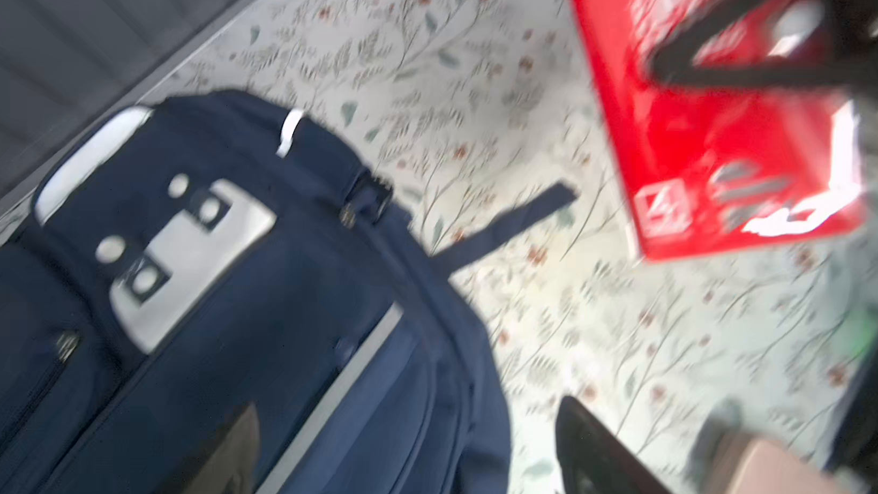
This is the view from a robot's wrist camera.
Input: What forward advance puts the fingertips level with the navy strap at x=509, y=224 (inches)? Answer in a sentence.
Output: The gripper's remaining advance to be level with the navy strap at x=509, y=224 is 9.9 inches.
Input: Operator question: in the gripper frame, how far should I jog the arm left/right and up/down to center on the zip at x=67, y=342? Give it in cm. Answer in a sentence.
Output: The in-plane displacement from the gripper axis to the zip at x=67, y=342 amounts to 21.7 centimetres to the left and 8.8 centimetres down.
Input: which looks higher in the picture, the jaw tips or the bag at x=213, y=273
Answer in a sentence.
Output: In the picture, the bag at x=213, y=273 appears higher than the jaw tips.
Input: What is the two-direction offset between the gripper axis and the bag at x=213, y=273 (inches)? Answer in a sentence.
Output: The alignment correction needed for the bag at x=213, y=273 in the gripper's own frame is 5.0 inches to the left and 2.3 inches down.
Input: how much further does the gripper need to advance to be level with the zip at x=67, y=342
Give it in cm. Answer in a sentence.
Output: Along the tool axis, the zip at x=67, y=342 sits beyond the tool tip by 11.4 centimetres.
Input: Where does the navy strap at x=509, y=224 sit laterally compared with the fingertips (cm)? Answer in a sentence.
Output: To line the gripper up with the navy strap at x=509, y=224, it needs to move 10.8 centimetres to the right.
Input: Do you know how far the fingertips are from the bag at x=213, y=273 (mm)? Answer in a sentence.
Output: From the end effector fingertips to the bag at x=213, y=273 it is 200 millimetres.
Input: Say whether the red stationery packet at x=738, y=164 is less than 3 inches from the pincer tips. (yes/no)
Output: No.
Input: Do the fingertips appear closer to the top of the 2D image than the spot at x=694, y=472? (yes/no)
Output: Yes.
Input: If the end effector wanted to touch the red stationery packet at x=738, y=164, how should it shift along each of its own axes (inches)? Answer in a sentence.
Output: The fingertips will meet the red stationery packet at x=738, y=164 after a gripper-frame move of 6.0 inches to the right, 1.3 inches up and 3.6 inches forward.
